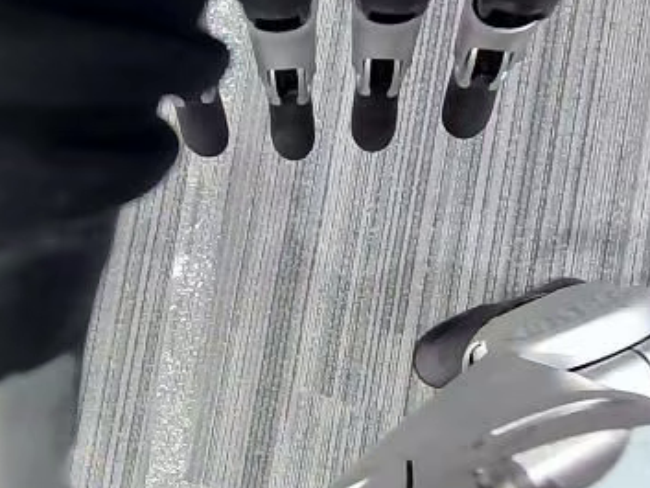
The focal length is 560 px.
Operator: I'd like the distance from the camera to the spot at x=597, y=89. Use inches. Digits only.
Robot: 22.1
Operator: Depth to the spot at x=65, y=249, please. Use inches. Digits only.
Robot: 2.5
Operator: 12 inches — is the spot at x=542, y=470 closer than that to the camera?
Robot: yes
Operator: Estimate the distance from the camera to the spot at x=636, y=247. Use inches. Digits only.
Robot: 21.7
Operator: depth from camera for the spot at x=393, y=290
Use inches. Digits only.
Robot: 22.8
Operator: Give me the range from the camera to the spot at x=549, y=78. Use inches. Digits only.
Robot: 22.4
Operator: Along the viewing direction, how far away is the spot at x=181, y=385? Use inches. Digits only.
Robot: 23.8
